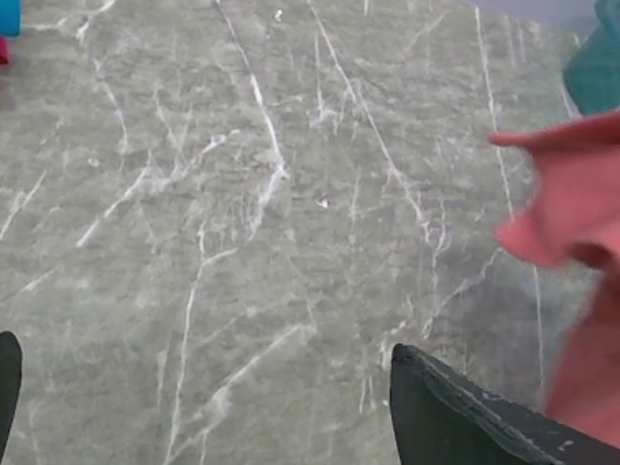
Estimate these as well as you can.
From this vantage point, how far off is the spot at [231, 452]?
[A] 14.6 in
[B] 10.2 in
A
How far from the camera would you say the spot at [497, 191] is?
[A] 118.0 in
[B] 41.3 in
[C] 24.5 in
[D] 69.8 in
C
The spot at [48, 288] is less than 27 in from camera, true?
[A] Yes
[B] No
A
Estimate depth: the spot at [41, 166].
[A] 15.9 in
[B] 7.8 in
[C] 1.9 in
[D] 3.8 in
A
How far off is the spot at [231, 452] from the spot at [41, 166]?
[A] 4.6 in
[B] 8.6 in
B
How distant is the spot at [497, 191] from the spot at [132, 224]?
[A] 57.8 in
[B] 14.0 in
[C] 28.4 in
[D] 117.6 in
B
How much is the distance from the spot at [28, 153] to the spot at [40, 150], in inches?
0.3 in
Along the viewing direction, how far away is the spot at [40, 150]?
[A] 16.1 in
[B] 8.8 in
[C] 4.8 in
A
